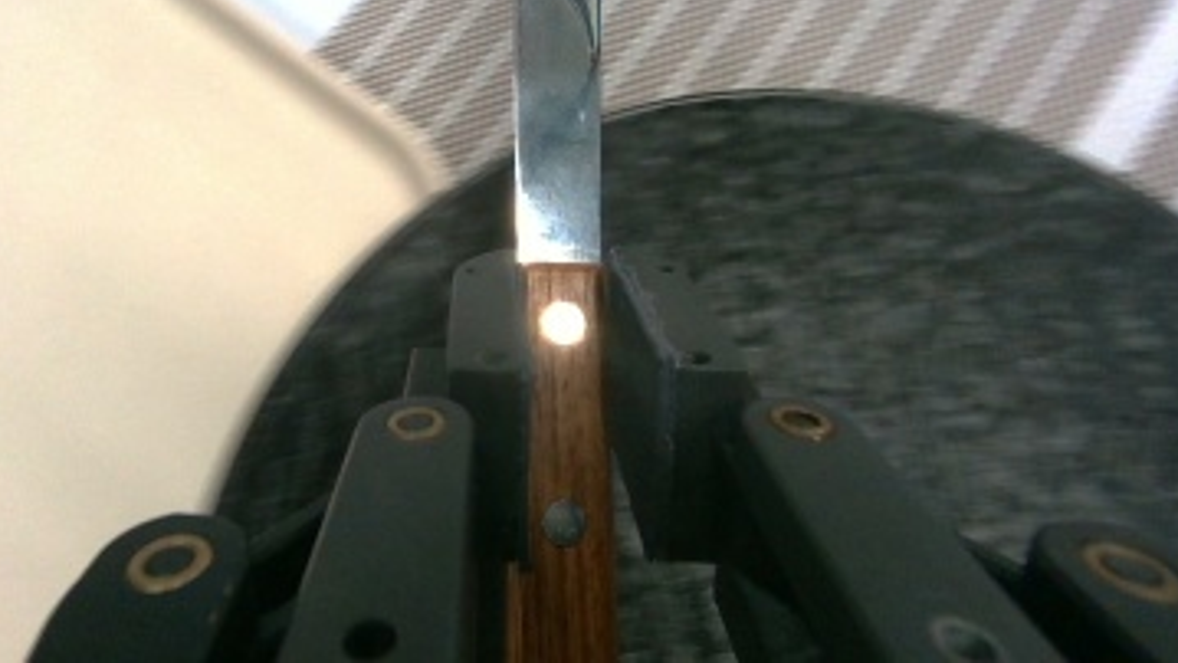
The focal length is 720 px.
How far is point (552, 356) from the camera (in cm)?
9.2
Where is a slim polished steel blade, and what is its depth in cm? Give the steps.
Pixel: (559, 162)
Edge pixels: (516, 68), (598, 68)
Apparent size = 598 - 516 = 82 px
Real size ≈ 1.1 cm
Distance = focal length × real size / apparent size = 720 × 1.1 / 82 = 9.7 cm
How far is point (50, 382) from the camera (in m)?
0.158
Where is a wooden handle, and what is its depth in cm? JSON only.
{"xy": [562, 589], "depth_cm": 8.0}
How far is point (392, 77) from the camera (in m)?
0.170
